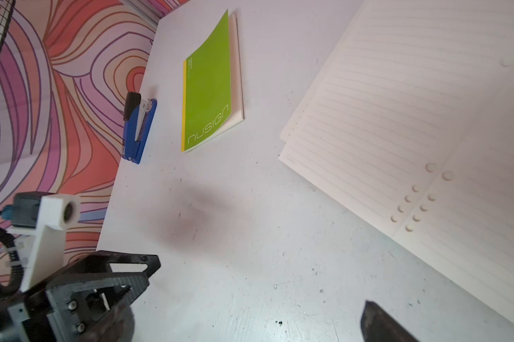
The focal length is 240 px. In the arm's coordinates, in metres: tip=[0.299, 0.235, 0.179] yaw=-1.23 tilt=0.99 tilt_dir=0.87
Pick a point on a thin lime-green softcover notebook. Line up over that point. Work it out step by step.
Thin lime-green softcover notebook: at (209, 81)
Spot straight below the gripper: (361, 291)
Gap right in the image ≈ -0.217 m
Gap up in the image ≈ 0.328 m
Image right, in the arm's axes = (cos(yaw), sin(yaw)) = (cos(-1.23), sin(-1.23)) = (0.334, -0.942)
Image up, in the arm's axes = (-sin(yaw), cos(yaw)) = (0.942, 0.334)
Move = gap right × image right + gap up × image up = -0.217 × (0.334, -0.942) + 0.328 × (0.942, 0.334) = (0.236, 0.314) m
Target = tip + move = (0.299, 0.235) + (0.236, 0.314) = (0.535, 0.549) m
Length of the move = √(0.236² + 0.314²) = 0.393 m
Lined up to begin with (within 0.02 m)? 0.393 ≥ 0.02, so no
